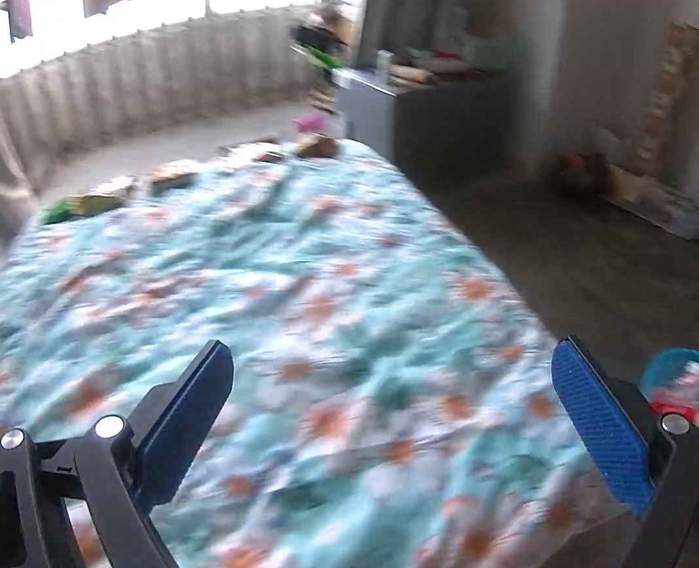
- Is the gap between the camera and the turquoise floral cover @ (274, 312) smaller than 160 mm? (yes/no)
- no
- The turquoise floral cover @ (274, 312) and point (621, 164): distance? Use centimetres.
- 171.8 cm
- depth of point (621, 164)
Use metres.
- 1.402 m
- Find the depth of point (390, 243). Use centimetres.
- 41.4 cm
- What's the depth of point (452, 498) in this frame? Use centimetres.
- 22.1 cm
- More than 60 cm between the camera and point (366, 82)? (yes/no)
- yes
